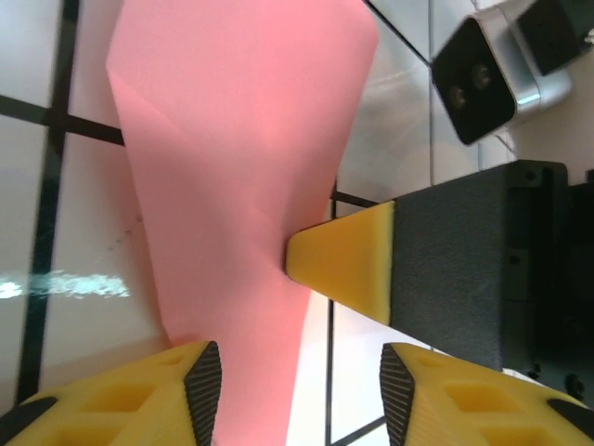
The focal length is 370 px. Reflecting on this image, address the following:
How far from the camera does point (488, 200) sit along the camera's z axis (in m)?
0.099

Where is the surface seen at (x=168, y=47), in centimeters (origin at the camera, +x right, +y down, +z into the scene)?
(-3.4, -4.8, 9.9)

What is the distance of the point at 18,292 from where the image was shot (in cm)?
7.2

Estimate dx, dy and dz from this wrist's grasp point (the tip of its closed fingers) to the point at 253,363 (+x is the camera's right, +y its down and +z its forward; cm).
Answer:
(-1.5, 1.0, 2.2)

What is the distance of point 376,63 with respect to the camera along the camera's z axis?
183 mm

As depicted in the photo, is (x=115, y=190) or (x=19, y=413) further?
(x=115, y=190)

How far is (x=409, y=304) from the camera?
10.0cm

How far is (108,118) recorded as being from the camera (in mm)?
86

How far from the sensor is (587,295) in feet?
0.316

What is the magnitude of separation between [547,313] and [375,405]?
3.61 inches

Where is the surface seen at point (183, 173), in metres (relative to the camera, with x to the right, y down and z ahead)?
(-0.031, -0.014, 0.101)

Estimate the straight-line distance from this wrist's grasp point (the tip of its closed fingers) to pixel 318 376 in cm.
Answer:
5.1

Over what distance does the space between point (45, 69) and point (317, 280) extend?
0.287 feet

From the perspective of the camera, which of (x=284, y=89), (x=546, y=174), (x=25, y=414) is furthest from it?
(x=284, y=89)

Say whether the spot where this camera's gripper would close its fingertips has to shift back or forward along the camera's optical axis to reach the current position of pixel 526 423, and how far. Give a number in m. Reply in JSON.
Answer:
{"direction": "back", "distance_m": 0.036}

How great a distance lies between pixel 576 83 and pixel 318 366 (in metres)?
0.130

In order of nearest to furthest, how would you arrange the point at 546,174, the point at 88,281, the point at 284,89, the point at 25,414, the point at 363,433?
1. the point at 25,414
2. the point at 88,281
3. the point at 546,174
4. the point at 284,89
5. the point at 363,433

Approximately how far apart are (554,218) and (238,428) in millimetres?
112

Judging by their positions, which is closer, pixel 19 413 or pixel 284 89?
pixel 19 413

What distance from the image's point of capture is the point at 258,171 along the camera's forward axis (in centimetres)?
12.1

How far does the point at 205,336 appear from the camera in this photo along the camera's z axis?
10.3 cm

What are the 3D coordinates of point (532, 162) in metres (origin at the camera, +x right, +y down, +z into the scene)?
(0.069, -0.018, 0.106)

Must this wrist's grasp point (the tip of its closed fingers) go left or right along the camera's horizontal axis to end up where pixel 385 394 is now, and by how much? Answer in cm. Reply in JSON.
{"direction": "right", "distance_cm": 2.2}

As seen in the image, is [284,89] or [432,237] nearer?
[432,237]

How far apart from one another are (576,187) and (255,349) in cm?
11.0

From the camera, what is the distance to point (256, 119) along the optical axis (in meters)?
0.122

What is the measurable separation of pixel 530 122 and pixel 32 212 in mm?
155
